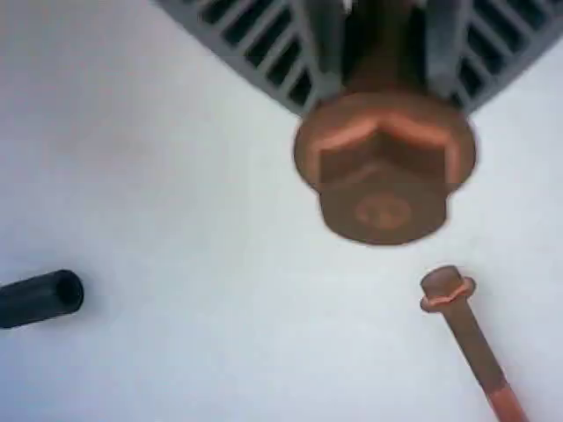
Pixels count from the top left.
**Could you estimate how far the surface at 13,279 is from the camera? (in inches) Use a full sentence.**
Along the camera's viewing axis, the surface at 13,279 is 9.5 inches out.

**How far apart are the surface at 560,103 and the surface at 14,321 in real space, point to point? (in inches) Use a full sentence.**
The actual distance between the surface at 560,103 and the surface at 14,321 is close to 17.8 inches.

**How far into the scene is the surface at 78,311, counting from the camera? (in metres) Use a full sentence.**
The z-distance from the camera to the surface at 78,311 is 0.246 metres.

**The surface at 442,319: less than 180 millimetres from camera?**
nope

